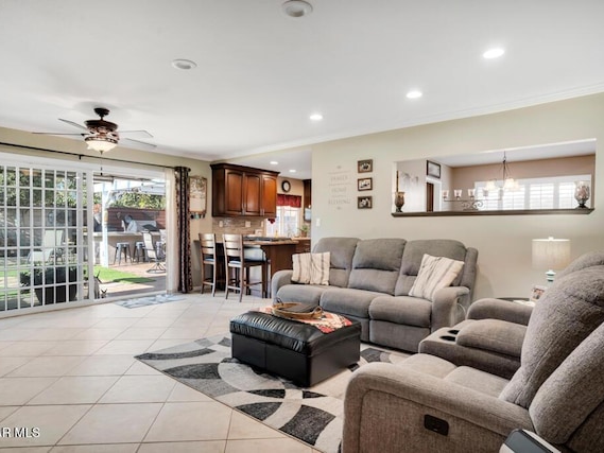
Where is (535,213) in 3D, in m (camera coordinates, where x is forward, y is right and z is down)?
(3.55, 2.33, -0.13)

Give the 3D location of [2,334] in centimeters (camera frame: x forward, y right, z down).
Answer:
(387, -327, 118)

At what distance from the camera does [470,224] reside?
3943 mm

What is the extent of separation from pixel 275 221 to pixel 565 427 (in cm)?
790

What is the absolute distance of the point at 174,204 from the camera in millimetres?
6238

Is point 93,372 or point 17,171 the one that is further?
point 17,171

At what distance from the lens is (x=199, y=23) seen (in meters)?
2.27

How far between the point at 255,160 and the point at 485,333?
17.1ft

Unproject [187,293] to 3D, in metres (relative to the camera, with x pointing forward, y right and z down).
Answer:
(6.28, -2.03, 1.18)

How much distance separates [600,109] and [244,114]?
11.5 feet

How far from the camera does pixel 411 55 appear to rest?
2.70m

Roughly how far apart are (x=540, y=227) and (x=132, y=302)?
18.0 feet

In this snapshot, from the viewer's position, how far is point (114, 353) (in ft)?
10.9

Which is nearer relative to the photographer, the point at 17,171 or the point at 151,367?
the point at 151,367

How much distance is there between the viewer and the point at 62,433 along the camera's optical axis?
6.73 feet

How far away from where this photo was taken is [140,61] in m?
2.78

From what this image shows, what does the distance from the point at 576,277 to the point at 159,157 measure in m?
6.11

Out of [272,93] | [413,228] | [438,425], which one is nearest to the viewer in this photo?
[438,425]

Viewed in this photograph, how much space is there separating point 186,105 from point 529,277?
4.00 metres

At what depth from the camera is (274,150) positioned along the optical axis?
5909 mm

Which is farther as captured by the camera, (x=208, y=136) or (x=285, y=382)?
(x=208, y=136)

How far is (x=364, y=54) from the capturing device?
8.82 feet

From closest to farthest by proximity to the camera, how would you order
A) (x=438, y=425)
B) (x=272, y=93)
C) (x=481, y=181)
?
(x=438, y=425) < (x=272, y=93) < (x=481, y=181)
